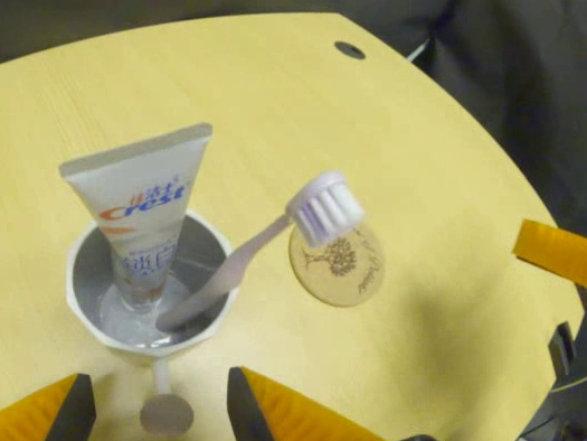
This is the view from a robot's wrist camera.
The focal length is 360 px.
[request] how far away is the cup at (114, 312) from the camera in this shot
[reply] 21.6 centimetres
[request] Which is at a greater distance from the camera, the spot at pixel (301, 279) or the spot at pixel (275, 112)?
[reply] the spot at pixel (275, 112)
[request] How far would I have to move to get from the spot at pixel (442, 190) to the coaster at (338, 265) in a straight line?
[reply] 25.6 centimetres
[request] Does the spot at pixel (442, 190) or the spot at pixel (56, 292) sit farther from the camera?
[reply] the spot at pixel (442, 190)
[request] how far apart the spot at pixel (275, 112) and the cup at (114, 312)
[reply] 31.8 centimetres
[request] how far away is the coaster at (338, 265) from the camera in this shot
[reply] 31.8 centimetres
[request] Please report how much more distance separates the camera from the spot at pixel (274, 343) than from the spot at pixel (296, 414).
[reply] 15.0 centimetres
